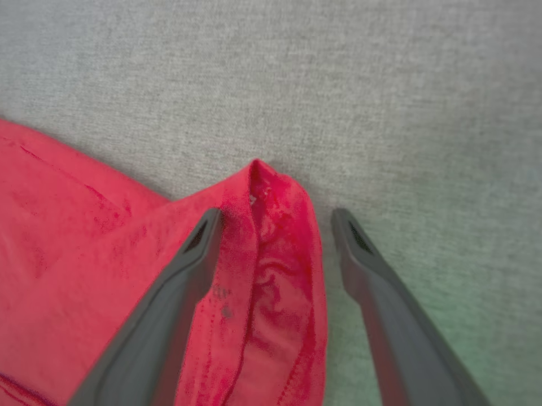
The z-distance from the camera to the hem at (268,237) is 4 in.
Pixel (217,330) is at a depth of 4 in.
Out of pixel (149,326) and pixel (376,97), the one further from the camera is pixel (376,97).
